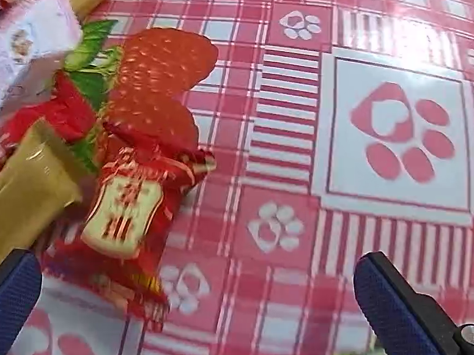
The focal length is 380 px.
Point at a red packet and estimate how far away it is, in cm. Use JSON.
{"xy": [115, 255], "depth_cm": 11.2}
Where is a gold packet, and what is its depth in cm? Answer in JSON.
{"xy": [40, 180], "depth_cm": 12.9}
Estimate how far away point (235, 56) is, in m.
0.163
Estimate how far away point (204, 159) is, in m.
0.139
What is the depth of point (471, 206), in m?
0.122
